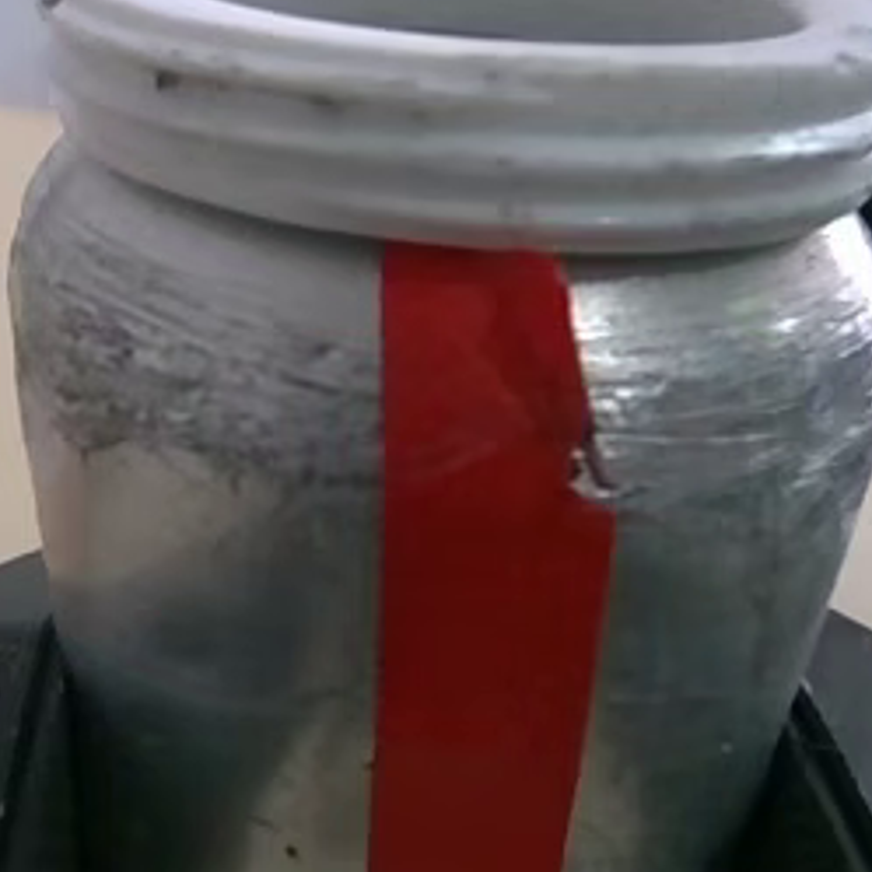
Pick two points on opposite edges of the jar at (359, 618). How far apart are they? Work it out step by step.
Real size ≈ 3.8 cm
Edge pixels: (57, 618), (821, 618)
Apparent size = 821 - 57 = 764 px
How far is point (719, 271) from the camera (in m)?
0.060
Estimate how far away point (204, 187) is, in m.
0.059
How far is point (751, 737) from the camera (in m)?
0.068
